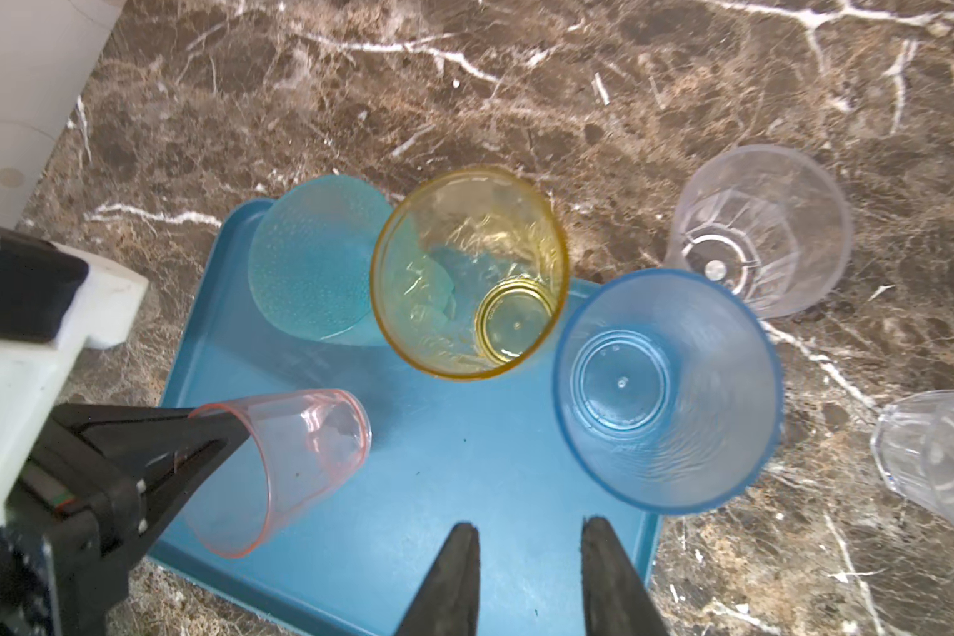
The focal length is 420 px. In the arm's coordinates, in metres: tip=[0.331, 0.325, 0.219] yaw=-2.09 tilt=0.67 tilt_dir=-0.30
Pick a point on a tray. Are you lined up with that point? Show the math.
Tray: pixel (471, 456)
Spot straight below the gripper: (576, 435)
Error right in the picture ≈ -0.073 m
Error up in the picture ≈ -0.013 m
Picture right, in the arm's axes = (cos(yaw), sin(yaw)) = (cos(-2.09), sin(-2.09)) = (-0.496, -0.868)
Picture up, in the arm's axes = (-sin(yaw), cos(yaw)) = (0.868, -0.496)
Move = error right × picture right + error up × picture up = -0.073 × (-0.496, -0.868) + (-0.013) × (0.868, -0.496) = (0.025, 0.070) m
New position = tip + move = (0.331, 0.325) + (0.025, 0.070) = (0.356, 0.395) m
Length of the move = √(0.025² + 0.070²) = 0.074 m
Lined up (within 0.02 m)? 0.074 ≥ 0.02, so no
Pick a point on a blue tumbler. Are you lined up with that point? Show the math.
Blue tumbler: pixel (666, 375)
Spot straight below the gripper: (576, 435)
Error right in the picture ≈ 0.062 m
Error up in the picture ≈ 0.038 m
Picture right, in the arm's axes = (cos(yaw), sin(yaw)) = (cos(-2.09), sin(-2.09)) = (-0.496, -0.868)
Picture up, in the arm's axes = (-sin(yaw), cos(yaw)) = (0.868, -0.496)
Move = error right × picture right + error up × picture up = 0.062 × (-0.496, -0.868) + 0.038 × (0.868, -0.496) = (0.002, -0.073) m
New position = tip + move = (0.331, 0.325) + (0.002, -0.073) = (0.333, 0.252) m
Length of the move = √(0.002² + (-0.073)²) = 0.073 m
Lined up (within 0.02 m)? 0.073 ≥ 0.02, so no
